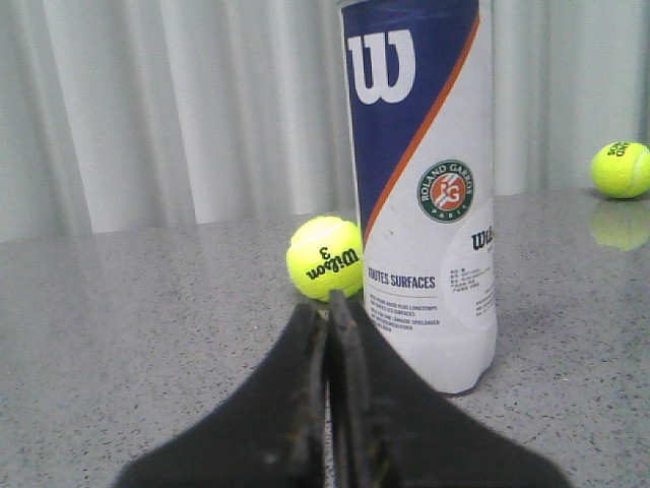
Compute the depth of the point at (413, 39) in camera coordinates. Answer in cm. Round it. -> 22 cm.
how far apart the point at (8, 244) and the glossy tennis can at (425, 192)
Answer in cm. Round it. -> 66 cm.
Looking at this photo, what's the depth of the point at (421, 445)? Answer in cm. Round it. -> 6 cm.
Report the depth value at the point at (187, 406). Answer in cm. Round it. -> 29 cm.
